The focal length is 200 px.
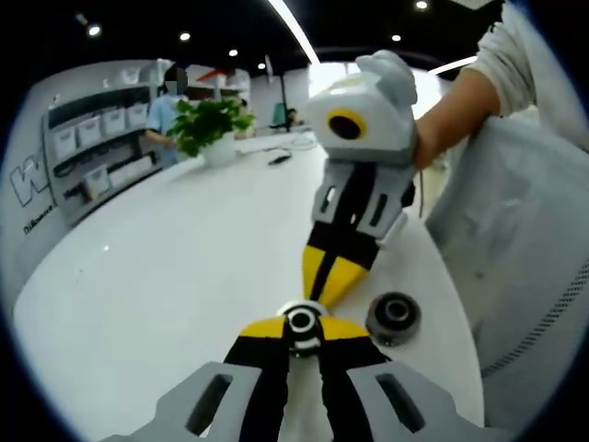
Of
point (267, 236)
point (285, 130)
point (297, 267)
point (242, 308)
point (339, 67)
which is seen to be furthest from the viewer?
point (339, 67)

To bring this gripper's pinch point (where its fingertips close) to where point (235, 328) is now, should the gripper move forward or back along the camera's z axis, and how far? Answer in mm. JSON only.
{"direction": "forward", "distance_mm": 23}

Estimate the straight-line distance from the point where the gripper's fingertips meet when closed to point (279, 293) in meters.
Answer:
0.059

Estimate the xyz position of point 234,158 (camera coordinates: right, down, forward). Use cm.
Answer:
(-28.1, -28.8, 76.9)

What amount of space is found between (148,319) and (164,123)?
1786mm

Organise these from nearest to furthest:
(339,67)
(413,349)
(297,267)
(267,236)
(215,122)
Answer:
1. (413,349)
2. (297,267)
3. (267,236)
4. (215,122)
5. (339,67)

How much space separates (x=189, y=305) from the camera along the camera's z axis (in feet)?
0.518

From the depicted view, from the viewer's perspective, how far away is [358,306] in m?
0.150

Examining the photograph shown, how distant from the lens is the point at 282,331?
3.43 inches

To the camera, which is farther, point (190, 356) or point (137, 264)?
point (137, 264)

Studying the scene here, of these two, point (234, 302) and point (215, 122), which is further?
point (215, 122)

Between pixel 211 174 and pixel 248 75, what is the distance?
4.787 metres

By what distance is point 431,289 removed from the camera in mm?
150

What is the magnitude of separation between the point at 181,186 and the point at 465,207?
27.53 inches

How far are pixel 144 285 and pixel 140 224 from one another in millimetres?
242

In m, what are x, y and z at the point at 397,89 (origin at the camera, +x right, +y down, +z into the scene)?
(0.064, -0.090, 0.094)

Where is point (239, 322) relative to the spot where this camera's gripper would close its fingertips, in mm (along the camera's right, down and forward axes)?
(-54, 22, 28)

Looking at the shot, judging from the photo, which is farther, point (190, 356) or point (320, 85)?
point (320, 85)

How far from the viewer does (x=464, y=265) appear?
0.166 metres

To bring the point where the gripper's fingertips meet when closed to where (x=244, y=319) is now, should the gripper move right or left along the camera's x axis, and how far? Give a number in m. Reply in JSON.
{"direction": "left", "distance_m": 0.050}

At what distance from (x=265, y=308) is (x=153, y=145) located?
314.2 cm

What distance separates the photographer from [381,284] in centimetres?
16.6

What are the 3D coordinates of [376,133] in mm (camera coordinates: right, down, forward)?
(51, -61, 112)

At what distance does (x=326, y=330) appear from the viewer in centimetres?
8.9

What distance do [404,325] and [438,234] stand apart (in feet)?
0.605

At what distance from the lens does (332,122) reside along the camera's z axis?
0.391 ft

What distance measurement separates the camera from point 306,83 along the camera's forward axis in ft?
13.031
